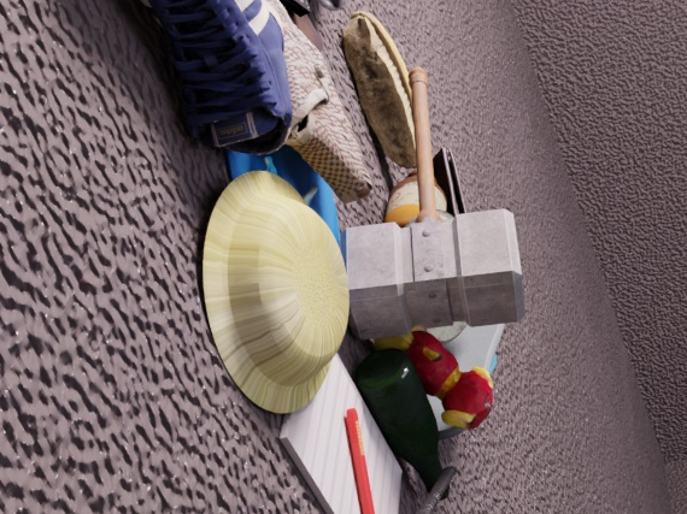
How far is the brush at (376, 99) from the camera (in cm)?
128.7
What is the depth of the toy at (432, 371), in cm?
107.0
